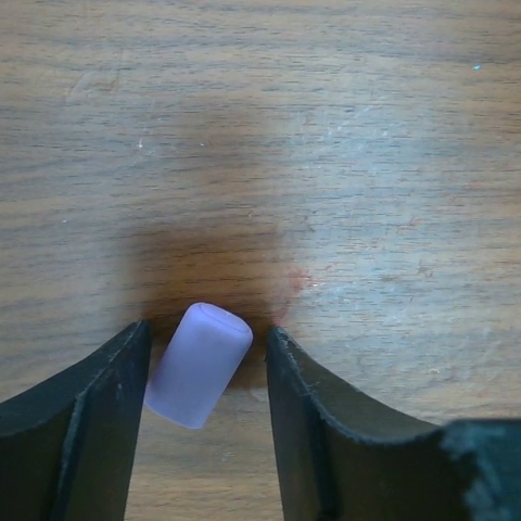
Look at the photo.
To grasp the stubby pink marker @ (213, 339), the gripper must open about 0.023 metres.
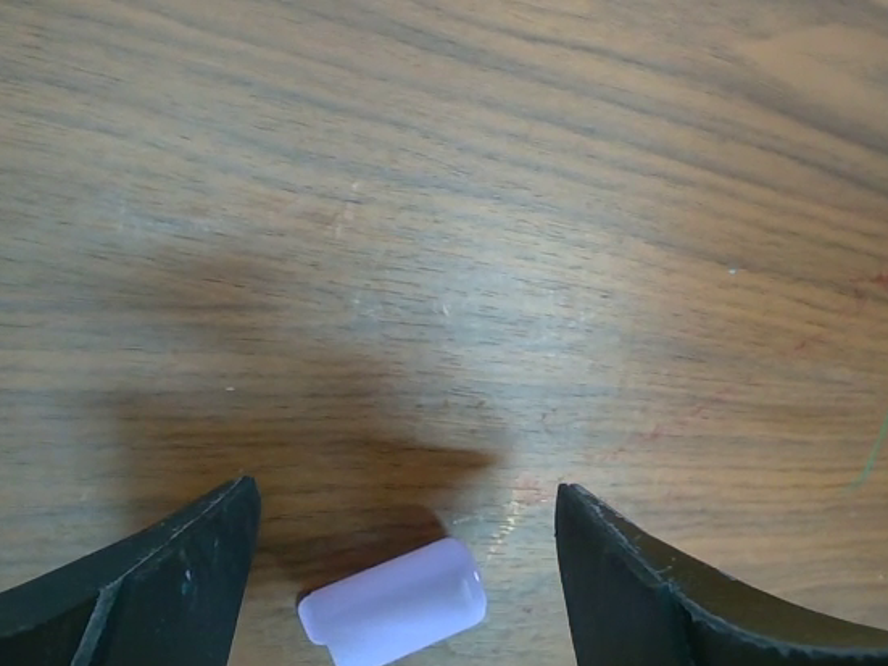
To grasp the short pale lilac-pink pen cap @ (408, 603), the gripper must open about 0.022 metres.
